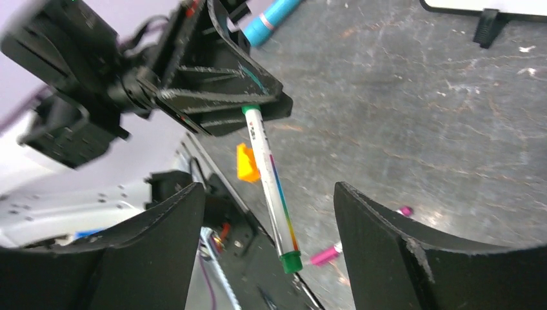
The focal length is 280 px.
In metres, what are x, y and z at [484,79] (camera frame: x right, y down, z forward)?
(0.218, -0.078, 0.283)

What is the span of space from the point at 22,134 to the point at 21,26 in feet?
0.40

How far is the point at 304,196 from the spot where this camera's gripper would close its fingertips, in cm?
27.0

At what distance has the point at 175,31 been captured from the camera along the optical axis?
0.21m

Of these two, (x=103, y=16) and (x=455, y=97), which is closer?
(x=455, y=97)

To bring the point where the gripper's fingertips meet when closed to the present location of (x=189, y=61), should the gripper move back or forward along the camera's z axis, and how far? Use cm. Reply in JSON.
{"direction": "forward", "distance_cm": 5.0}

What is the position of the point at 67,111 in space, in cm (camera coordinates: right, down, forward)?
(-19.3, -4.2, 26.0)

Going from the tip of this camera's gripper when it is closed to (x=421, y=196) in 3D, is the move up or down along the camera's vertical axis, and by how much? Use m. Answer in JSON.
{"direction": "down", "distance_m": 0.026}

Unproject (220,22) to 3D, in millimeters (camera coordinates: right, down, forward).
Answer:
(-39, -101, 210)

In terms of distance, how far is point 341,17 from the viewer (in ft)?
1.50

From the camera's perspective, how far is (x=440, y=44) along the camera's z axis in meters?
0.33

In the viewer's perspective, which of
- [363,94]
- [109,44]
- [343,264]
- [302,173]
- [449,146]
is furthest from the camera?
[302,173]

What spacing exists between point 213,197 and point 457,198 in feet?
1.21

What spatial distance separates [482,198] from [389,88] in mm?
168

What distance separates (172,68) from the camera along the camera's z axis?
7.62 inches

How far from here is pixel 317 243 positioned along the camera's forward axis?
14.70 inches

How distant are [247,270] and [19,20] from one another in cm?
40.3

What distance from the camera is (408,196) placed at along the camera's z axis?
30.7cm

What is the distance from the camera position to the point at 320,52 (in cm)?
46.9

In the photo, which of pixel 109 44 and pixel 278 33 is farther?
pixel 278 33

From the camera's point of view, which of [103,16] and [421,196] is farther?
[103,16]

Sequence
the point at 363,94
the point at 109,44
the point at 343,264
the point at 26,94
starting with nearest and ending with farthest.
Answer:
the point at 109,44 < the point at 343,264 < the point at 363,94 < the point at 26,94

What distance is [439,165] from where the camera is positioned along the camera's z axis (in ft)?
0.96

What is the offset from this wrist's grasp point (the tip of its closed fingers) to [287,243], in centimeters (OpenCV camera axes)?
(0.8, 2.3, -2.1)

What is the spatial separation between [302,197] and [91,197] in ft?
0.99

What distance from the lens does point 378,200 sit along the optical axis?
1.083 feet

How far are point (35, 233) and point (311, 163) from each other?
386mm
